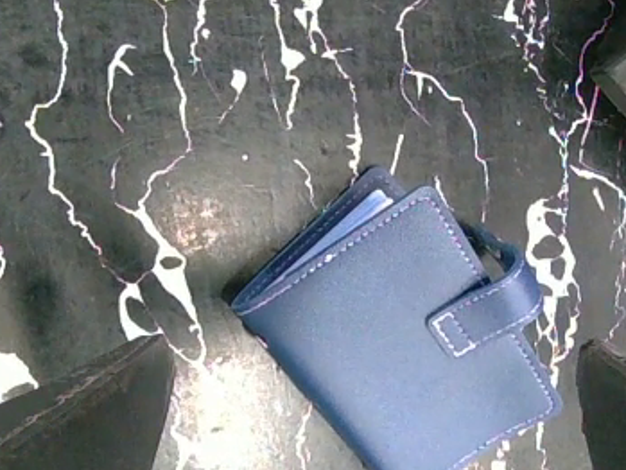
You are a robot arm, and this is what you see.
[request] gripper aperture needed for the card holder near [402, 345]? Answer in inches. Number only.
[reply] 3.6
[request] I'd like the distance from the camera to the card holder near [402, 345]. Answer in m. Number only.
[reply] 0.246
